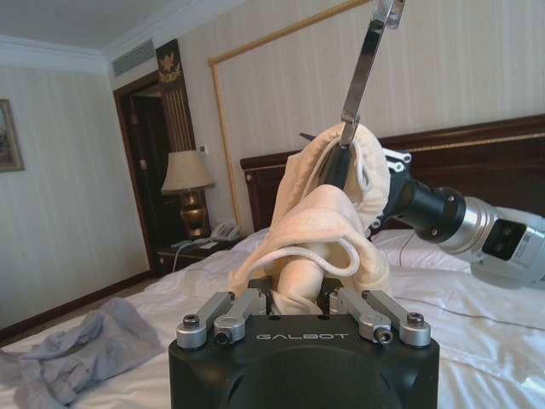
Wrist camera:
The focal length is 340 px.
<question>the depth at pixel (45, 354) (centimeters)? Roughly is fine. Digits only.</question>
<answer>102</answer>
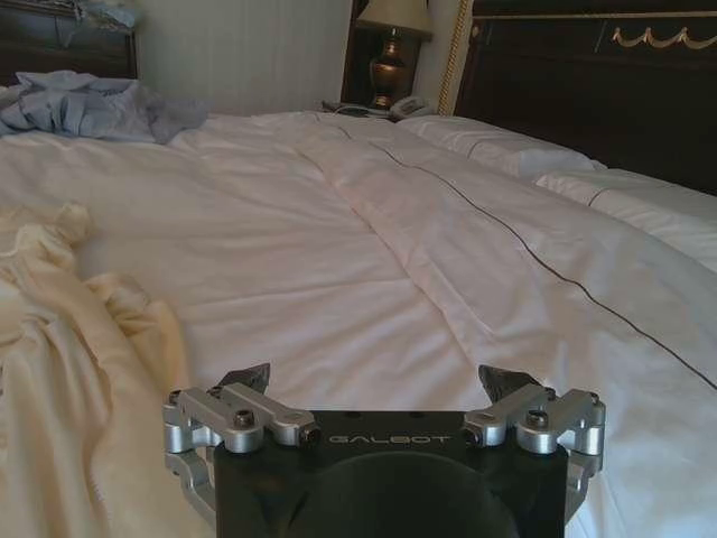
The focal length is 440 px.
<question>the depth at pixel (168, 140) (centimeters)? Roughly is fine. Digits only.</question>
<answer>114</answer>
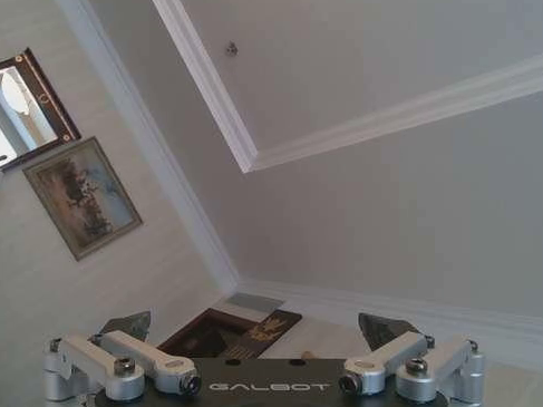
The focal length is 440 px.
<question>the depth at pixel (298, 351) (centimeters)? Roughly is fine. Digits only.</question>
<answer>253</answer>
